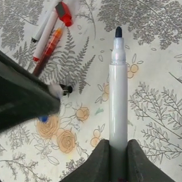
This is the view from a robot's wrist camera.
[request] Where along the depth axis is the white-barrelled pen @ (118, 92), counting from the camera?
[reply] Roughly 4.9 inches
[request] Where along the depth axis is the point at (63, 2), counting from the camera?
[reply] Roughly 14.4 inches
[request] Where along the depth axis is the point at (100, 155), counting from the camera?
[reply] Roughly 4.4 inches
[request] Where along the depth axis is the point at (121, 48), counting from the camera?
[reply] Roughly 5.1 inches
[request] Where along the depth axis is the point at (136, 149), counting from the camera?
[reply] Roughly 4.7 inches
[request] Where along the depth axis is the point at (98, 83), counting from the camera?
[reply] Roughly 11.8 inches
